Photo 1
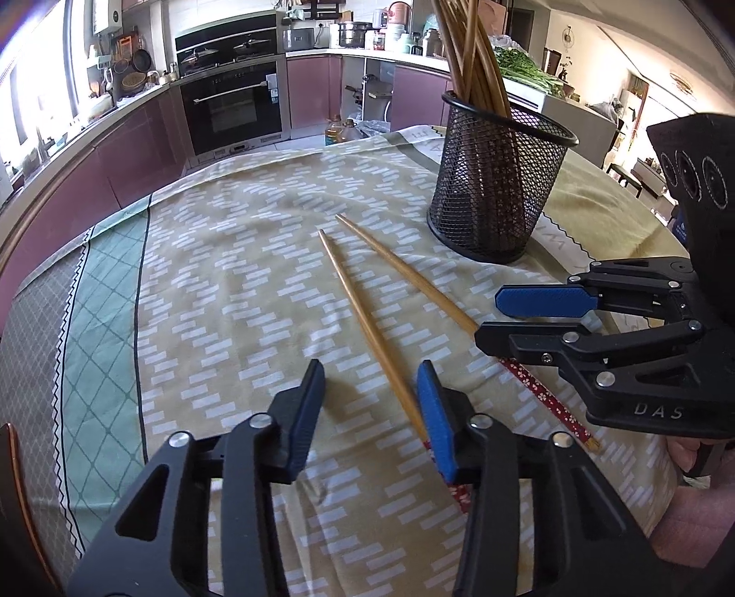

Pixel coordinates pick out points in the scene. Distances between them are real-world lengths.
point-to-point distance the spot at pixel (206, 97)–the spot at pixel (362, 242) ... 227 cm.
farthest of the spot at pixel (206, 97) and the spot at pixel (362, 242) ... The spot at pixel (206, 97).
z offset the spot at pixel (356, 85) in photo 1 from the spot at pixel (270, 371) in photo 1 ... 135 cm.
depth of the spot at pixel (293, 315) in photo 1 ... 15 cm.
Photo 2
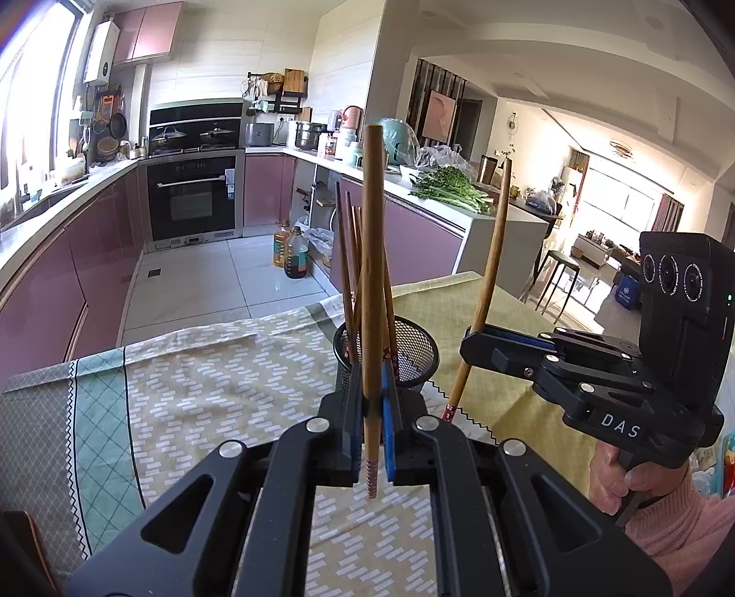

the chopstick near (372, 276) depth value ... 9 cm.
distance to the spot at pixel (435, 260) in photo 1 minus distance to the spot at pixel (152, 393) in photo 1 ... 6 cm.
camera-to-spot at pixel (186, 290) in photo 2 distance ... 153 cm.
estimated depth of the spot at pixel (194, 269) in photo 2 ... 174 cm.
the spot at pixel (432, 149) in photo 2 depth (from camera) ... 114 cm.
